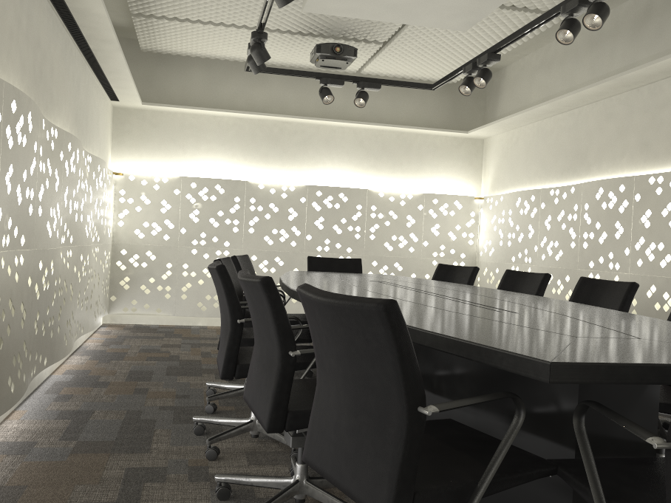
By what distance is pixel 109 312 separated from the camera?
5.96m

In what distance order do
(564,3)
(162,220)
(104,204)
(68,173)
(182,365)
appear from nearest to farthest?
(564,3) → (68,173) → (182,365) → (104,204) → (162,220)

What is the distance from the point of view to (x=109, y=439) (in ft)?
8.86

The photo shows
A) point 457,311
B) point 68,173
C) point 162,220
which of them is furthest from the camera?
point 162,220

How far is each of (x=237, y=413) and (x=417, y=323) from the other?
172 cm

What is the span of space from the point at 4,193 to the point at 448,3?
2.37m

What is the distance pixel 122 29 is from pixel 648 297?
188 inches

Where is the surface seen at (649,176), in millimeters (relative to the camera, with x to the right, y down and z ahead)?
(2022, -486, 4262)

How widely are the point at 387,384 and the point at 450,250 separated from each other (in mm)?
5458

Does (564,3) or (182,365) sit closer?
(564,3)

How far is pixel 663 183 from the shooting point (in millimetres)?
4128

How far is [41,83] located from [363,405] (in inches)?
107

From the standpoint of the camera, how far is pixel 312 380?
2.27 meters

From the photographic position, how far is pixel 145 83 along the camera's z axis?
612 centimetres

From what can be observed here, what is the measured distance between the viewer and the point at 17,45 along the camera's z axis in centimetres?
282

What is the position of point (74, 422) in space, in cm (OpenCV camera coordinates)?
(-116, 76, 290)

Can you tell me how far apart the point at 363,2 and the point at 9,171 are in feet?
6.46

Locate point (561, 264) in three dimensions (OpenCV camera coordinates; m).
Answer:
(1.76, 0.10, 5.15)

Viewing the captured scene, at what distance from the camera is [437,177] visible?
6.75 metres

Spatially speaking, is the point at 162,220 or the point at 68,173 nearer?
the point at 68,173

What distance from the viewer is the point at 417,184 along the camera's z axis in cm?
671

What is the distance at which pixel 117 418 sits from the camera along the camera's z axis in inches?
118

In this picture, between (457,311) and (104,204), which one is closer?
(457,311)
